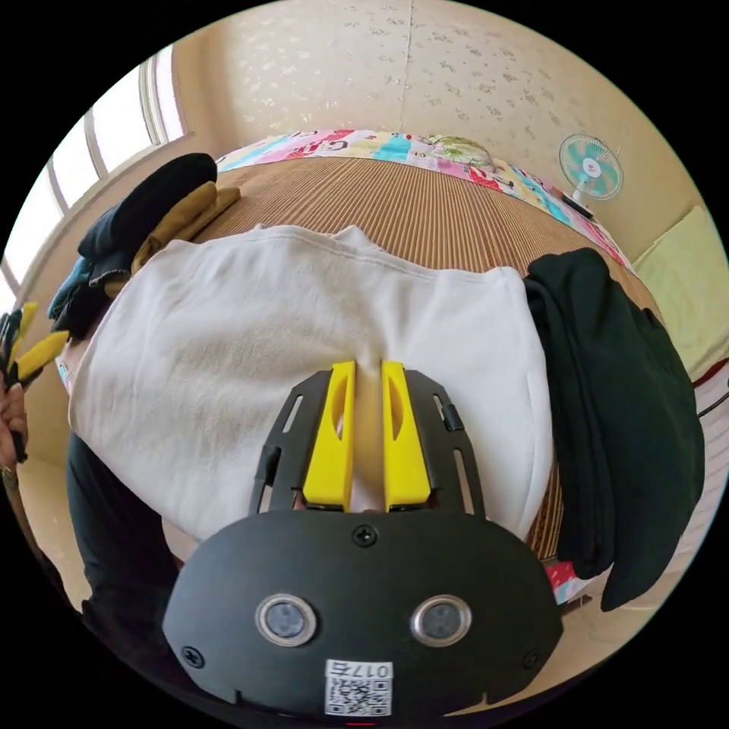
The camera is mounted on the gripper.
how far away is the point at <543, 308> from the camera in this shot 8.3 inches
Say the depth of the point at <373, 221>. 12.1 inches
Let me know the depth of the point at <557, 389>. 7.4 inches
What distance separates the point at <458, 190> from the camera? 16.1 inches
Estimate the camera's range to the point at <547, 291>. 7.5 inches
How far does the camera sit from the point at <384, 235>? 11.5 inches
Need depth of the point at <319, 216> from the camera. 12.3 inches
